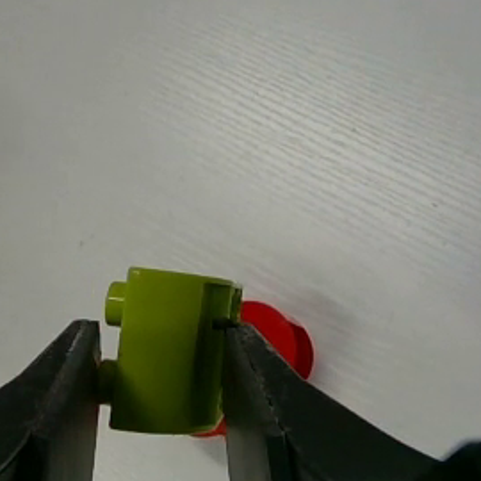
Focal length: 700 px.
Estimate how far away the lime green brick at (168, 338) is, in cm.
13.5
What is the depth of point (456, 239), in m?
0.280
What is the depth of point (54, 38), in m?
0.392
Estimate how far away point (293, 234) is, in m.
0.309
